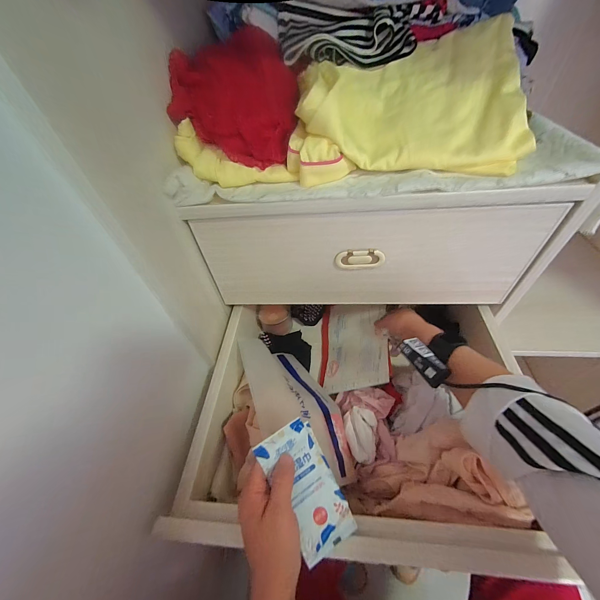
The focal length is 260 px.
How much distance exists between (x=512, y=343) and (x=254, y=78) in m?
1.071

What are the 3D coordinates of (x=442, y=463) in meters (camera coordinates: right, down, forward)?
(0.202, 0.231, 0.372)

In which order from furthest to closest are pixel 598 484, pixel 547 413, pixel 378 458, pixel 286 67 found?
pixel 378 458
pixel 286 67
pixel 547 413
pixel 598 484

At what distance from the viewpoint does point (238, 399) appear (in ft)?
1.566

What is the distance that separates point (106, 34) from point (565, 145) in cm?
52.0

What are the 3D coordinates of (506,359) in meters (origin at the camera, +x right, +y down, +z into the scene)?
(0.315, 0.090, 0.401)

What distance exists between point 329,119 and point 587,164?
0.288m

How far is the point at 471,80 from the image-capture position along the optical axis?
1.089 ft

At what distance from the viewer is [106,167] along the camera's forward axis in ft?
0.810

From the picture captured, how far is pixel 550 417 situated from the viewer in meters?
0.245

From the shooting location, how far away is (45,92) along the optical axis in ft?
0.637

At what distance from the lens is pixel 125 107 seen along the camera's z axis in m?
0.272

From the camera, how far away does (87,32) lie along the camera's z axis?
0.230 m

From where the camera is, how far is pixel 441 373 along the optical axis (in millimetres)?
341

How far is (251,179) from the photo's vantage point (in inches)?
14.08

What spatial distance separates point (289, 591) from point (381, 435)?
0.243 m

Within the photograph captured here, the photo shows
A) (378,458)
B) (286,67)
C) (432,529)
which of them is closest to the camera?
(432,529)

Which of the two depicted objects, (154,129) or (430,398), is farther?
(430,398)

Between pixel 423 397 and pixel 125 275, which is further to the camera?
pixel 423 397

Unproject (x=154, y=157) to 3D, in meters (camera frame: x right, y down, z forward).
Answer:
(-0.172, -0.168, 0.311)

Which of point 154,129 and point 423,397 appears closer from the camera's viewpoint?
point 154,129

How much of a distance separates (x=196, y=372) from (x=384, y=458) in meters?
0.326

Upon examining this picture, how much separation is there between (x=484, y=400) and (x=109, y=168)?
0.460m
